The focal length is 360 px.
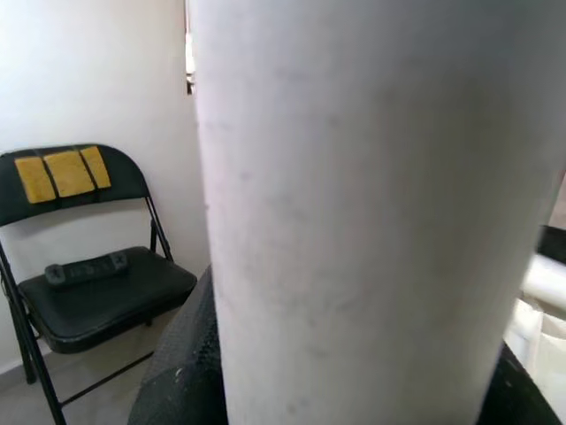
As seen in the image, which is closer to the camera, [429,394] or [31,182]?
[429,394]

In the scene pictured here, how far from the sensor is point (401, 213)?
5.1 cm

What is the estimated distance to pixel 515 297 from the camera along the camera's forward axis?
65mm

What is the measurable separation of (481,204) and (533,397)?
3.9 centimetres

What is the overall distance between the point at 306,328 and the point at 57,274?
1026 mm

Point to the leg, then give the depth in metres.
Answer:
(371, 212), 0.051 metres

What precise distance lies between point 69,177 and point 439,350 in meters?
1.054

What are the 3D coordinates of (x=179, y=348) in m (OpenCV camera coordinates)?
(-0.020, 0.026, 0.066)

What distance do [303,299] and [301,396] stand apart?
1.9cm

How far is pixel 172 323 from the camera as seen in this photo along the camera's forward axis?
74 mm

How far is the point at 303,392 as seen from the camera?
0.202 feet

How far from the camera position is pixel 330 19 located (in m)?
0.047

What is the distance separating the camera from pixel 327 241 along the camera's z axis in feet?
0.175

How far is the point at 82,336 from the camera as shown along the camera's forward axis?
2.566 ft

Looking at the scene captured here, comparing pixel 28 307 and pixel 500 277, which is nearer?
pixel 500 277

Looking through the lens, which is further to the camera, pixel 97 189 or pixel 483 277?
pixel 97 189

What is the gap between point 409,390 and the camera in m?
0.060

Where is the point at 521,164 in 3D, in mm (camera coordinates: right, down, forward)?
(35, -7, 52)
